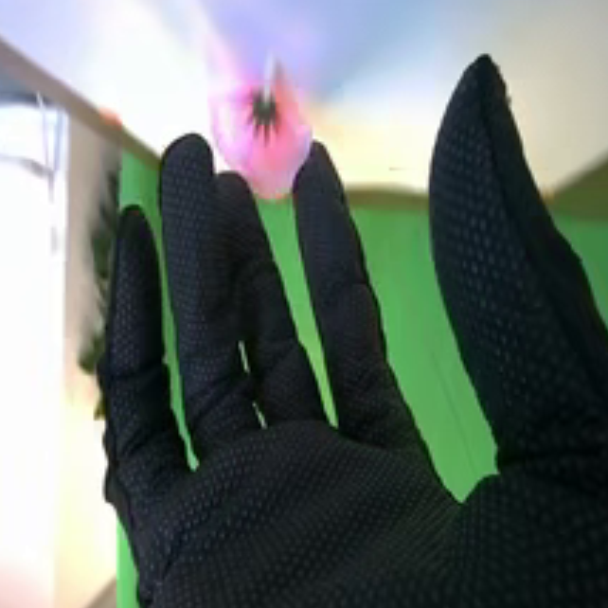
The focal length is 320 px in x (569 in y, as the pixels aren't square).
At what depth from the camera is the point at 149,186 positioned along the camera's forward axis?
765mm

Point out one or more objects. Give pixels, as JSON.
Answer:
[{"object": "pink flower", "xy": [271, 163]}]

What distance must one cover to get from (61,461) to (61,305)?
766 millimetres

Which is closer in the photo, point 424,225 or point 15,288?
point 424,225

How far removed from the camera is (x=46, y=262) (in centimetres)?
265.2

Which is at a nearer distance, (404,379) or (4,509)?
(404,379)

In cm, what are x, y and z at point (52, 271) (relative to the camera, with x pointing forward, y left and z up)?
(265.4, 211.5, 15.5)

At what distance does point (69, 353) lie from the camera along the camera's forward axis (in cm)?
273.7

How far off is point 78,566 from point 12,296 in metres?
1.48

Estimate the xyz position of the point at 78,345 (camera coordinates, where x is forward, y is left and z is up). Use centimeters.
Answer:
(281.2, 200.9, -20.6)

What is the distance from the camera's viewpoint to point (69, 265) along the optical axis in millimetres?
2683

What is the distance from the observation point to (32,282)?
2.65 metres

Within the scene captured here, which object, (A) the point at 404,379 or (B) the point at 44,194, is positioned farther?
(B) the point at 44,194

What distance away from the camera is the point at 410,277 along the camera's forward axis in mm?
676

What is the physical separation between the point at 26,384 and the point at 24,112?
1.26m

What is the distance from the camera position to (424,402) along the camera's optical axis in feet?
2.14

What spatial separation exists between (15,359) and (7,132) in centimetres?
104.9

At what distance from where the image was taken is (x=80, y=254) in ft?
9.10
